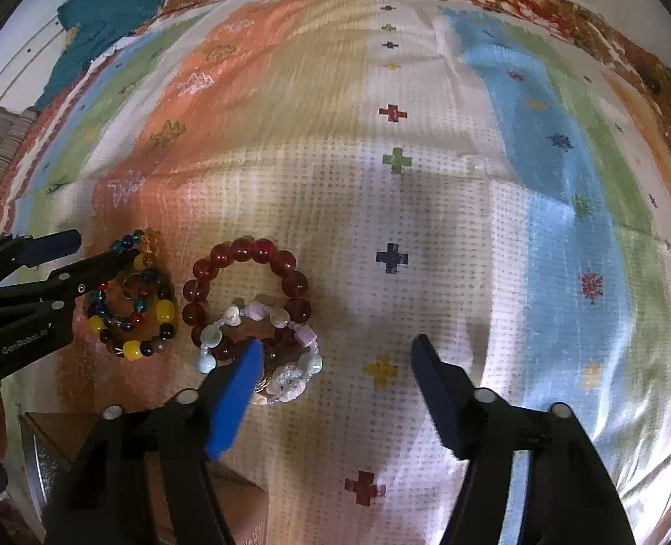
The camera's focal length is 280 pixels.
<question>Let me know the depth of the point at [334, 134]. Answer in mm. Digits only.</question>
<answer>156</answer>
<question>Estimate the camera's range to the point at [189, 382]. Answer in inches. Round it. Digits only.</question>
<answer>5</answer>
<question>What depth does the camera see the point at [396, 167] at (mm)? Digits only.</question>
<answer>148</answer>
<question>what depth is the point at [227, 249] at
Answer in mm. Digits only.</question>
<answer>147</answer>
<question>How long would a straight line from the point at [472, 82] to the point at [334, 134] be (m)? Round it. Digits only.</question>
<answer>0.15</answer>
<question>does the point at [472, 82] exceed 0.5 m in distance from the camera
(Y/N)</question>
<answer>N</answer>
